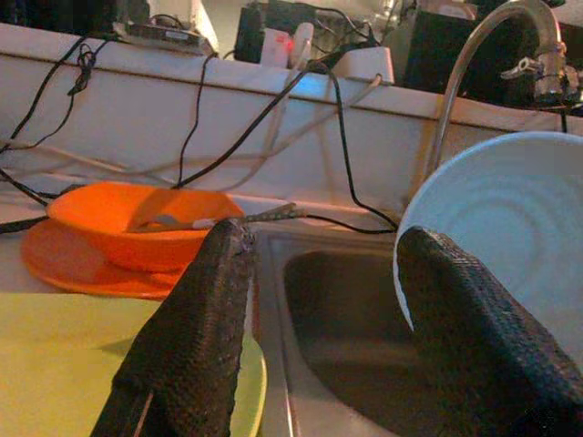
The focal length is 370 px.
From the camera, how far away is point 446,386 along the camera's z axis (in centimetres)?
6.8

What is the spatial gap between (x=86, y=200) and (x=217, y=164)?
20.1 centimetres

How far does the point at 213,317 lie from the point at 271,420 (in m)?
0.18

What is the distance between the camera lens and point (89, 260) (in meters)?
0.34

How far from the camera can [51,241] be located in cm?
35.5

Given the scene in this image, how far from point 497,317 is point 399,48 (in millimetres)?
675

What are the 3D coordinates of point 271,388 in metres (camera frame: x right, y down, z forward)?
(-0.015, 0.109, 0.241)

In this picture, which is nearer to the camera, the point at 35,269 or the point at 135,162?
the point at 35,269

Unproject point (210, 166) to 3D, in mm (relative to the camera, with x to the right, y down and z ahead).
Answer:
(-126, -84, 549)

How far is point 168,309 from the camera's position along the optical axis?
0.07m

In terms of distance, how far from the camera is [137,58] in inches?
19.18

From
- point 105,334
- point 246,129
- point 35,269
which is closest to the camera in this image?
point 105,334

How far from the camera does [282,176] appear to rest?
0.59 meters

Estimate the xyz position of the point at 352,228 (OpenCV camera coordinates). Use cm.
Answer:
(9.3, 1.1, 59.1)

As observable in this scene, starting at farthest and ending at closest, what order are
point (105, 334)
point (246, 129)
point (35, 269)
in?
point (246, 129) > point (35, 269) > point (105, 334)

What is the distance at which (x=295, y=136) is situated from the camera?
56.0cm

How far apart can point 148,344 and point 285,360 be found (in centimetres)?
22.8

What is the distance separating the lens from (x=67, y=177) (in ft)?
1.73

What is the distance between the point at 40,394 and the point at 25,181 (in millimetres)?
425

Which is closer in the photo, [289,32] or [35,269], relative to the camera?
[35,269]

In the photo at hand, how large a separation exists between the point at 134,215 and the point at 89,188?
0.181 ft

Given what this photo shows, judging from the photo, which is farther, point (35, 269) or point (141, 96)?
point (141, 96)

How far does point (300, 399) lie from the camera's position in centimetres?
23.6
